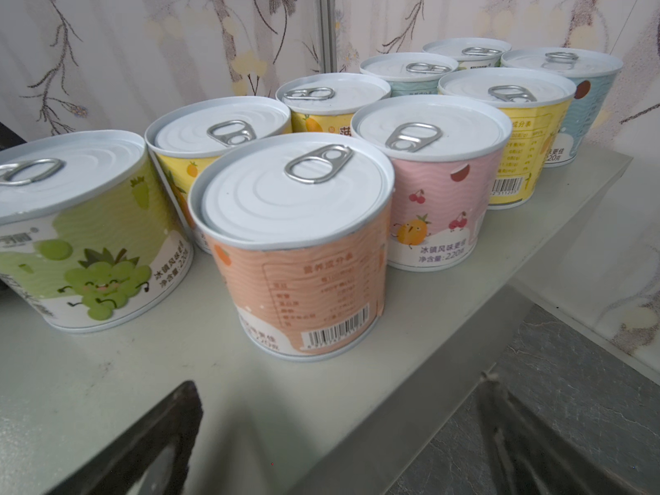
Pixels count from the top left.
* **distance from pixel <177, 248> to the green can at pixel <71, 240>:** 1.9 in
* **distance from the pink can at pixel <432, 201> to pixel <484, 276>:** 2.1 in
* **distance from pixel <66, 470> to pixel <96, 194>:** 3.6 in
